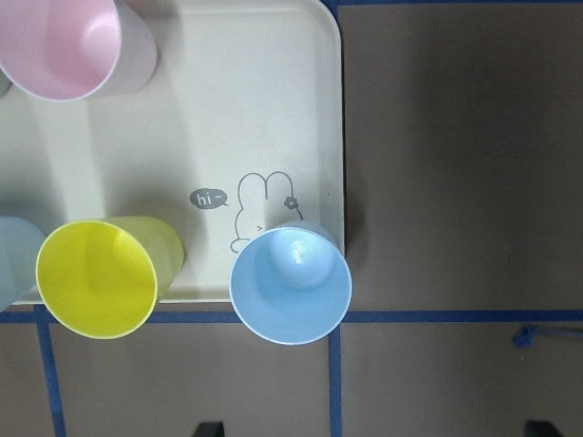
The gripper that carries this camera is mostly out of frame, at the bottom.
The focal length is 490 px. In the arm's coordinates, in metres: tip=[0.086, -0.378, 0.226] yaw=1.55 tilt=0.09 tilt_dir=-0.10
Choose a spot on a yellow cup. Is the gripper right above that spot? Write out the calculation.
Yellow cup: pixel (104, 271)
Going straight down, the gripper lands at: (360, 267)
Gap right in the picture: about -0.186 m
Gap up in the picture: about 0.010 m
Picture right, in the arm's axes = (cos(yaw), sin(yaw)) = (cos(1.55), sin(1.55)) = (0.021, 1.000)
Picture up, in the arm's axes = (-sin(yaw), cos(yaw)) = (-1.000, 0.021)
Move = gap right * picture right + gap up * picture up = -0.186 * (0.021, 1.000) + 0.010 * (-1.000, 0.021) = (-0.014, -0.186) m
Target = tip + move = (0.086, -0.378) + (-0.014, -0.186) = (0.072, -0.564) m
Length of the move = sqrt((-0.014)^2 + (-0.186)^2) = 0.187 m
Lined up (within 0.02 m)? 0.187 >= 0.02, so no
